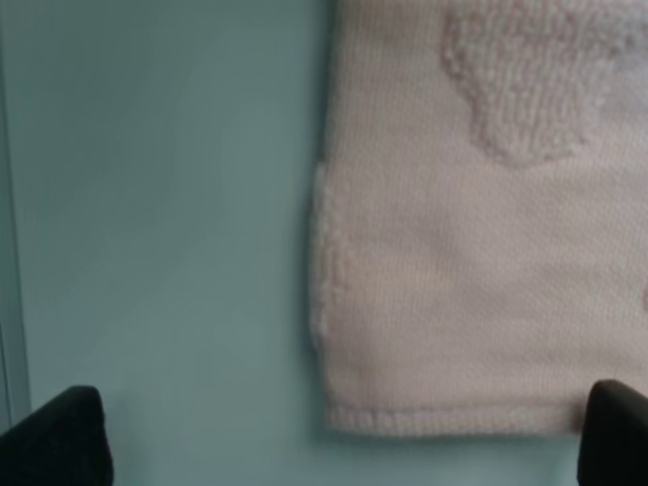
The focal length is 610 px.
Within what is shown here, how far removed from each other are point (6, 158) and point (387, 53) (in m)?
0.083

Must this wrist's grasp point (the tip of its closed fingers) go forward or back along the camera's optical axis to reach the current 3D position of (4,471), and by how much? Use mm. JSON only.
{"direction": "back", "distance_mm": 32}

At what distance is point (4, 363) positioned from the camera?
14.5 cm

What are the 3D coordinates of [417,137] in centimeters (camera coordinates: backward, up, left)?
(-11.8, 2.1, -1.8)

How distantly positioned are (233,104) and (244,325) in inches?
1.92

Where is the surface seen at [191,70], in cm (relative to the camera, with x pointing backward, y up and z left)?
(-12.3, 3.5, 2.7)

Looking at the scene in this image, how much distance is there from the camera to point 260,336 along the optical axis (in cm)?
14.0

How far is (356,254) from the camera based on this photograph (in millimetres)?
124

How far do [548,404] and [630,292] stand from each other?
0.094 feet

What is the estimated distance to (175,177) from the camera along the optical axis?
5.14 inches

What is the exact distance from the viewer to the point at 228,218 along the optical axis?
132mm

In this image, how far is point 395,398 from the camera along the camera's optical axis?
0.128 m

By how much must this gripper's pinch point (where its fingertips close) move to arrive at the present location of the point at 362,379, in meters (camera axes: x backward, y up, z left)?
(-0.008, 0.002, -0.005)

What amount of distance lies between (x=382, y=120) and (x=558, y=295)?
51 millimetres

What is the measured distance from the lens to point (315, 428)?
0.146 m

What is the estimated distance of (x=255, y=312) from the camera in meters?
0.138

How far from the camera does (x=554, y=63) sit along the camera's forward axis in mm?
112

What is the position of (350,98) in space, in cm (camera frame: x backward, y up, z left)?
(-11.8, 2.8, -0.5)

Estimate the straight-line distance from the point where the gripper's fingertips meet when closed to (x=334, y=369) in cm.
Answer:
1.0

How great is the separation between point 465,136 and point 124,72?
0.069 metres

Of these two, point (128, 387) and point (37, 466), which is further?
point (128, 387)

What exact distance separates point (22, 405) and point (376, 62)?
0.116m

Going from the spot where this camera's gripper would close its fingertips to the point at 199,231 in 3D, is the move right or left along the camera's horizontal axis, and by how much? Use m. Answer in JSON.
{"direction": "left", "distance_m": 0.030}
